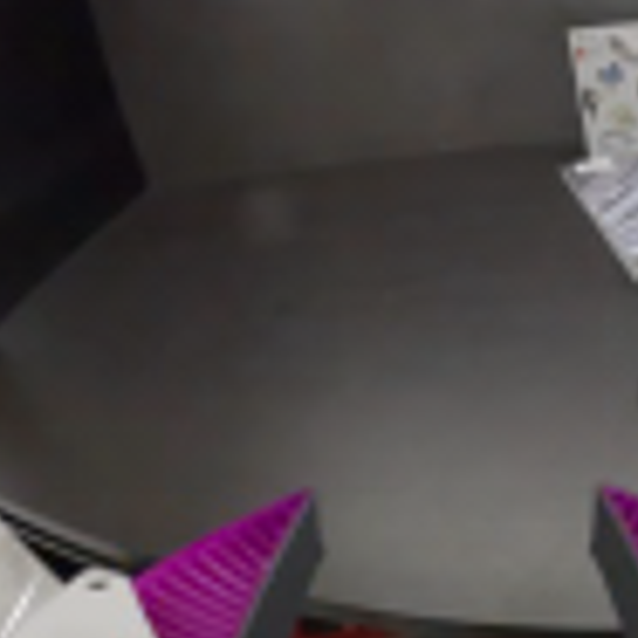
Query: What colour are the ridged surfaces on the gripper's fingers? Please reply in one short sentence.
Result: The ridged surfaces are magenta-purple.
Query: how much further back is the dark desk at pixel [360, 360] compared to the spot at [106, 613]
[centimeters]
Result: The dark desk at pixel [360, 360] sits 35.1 cm further back.
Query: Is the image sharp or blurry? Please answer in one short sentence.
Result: The image is blurry, with little fine detail visible.
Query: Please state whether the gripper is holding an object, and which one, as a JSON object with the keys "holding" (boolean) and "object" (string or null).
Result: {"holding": false, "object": null}
